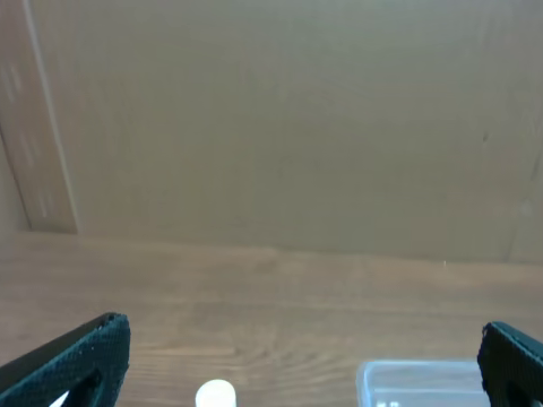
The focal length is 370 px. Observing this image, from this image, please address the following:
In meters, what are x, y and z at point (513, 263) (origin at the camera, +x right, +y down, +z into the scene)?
(0.455, 0.114, 0.651)

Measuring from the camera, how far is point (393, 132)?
1.914 feet

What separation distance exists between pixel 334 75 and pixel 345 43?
48mm

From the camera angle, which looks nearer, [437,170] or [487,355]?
[487,355]

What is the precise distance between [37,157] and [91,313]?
12.40 inches

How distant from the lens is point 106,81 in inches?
23.71

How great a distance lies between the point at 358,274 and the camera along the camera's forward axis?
620 mm

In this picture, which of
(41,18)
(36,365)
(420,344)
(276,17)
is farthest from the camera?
(41,18)

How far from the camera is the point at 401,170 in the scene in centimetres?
60.6

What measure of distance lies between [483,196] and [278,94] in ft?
1.287

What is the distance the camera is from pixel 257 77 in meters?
0.573

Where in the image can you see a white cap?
[215,395]

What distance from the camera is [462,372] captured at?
319 millimetres

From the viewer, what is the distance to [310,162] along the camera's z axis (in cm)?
61.8

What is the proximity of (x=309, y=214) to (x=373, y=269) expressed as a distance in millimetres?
150

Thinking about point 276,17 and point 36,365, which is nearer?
point 36,365

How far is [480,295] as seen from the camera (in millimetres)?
567

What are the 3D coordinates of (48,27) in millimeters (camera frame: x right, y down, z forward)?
(-334, -265, 580)
